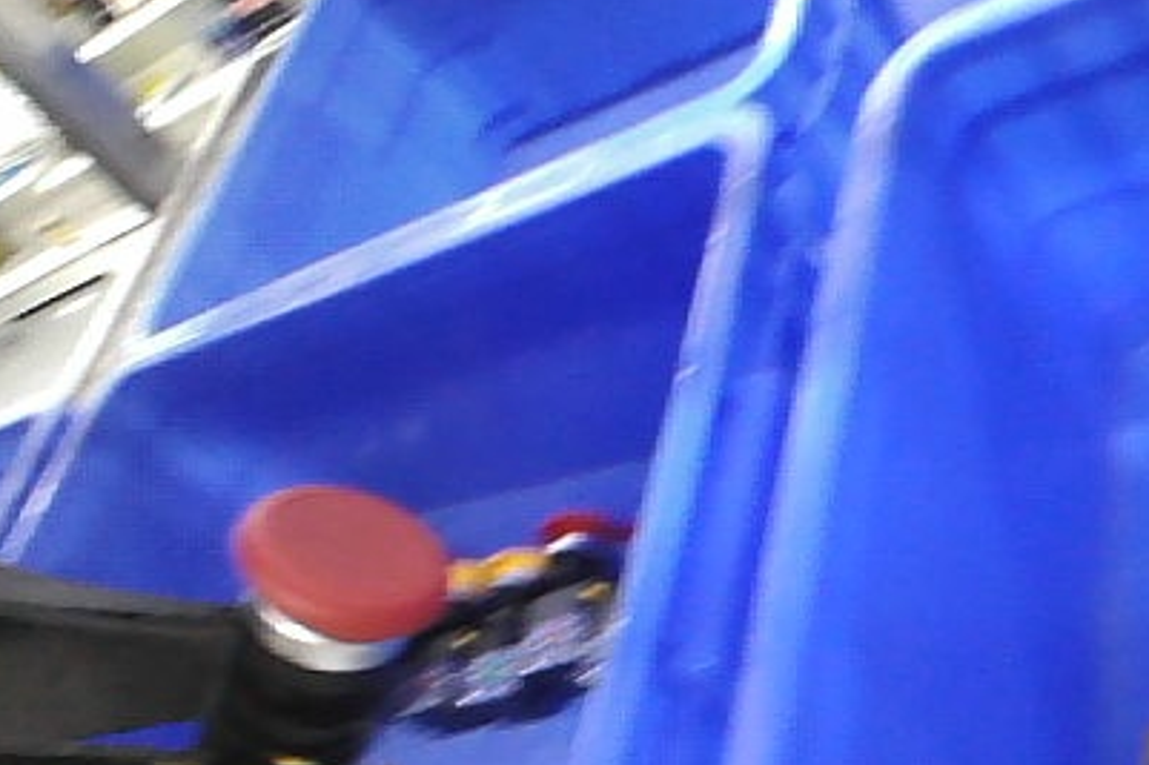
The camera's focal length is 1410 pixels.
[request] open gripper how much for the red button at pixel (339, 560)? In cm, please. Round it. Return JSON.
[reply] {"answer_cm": 4}
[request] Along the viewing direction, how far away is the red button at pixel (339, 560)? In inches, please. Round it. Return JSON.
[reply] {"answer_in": 10}
